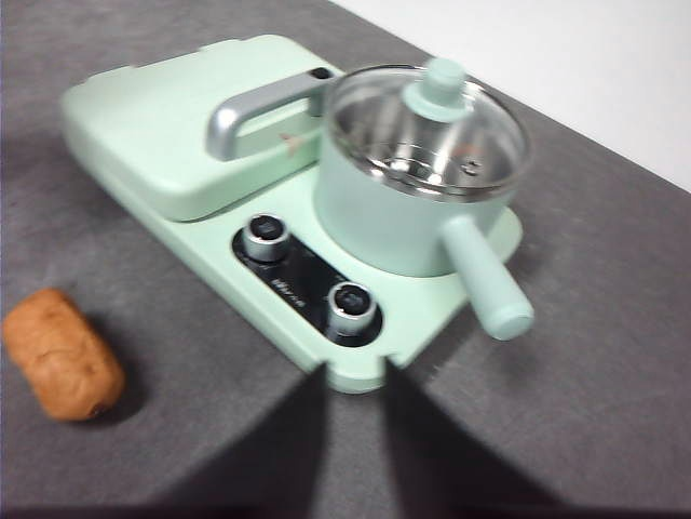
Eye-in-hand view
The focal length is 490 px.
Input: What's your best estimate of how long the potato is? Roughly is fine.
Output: approx. 0.09 m
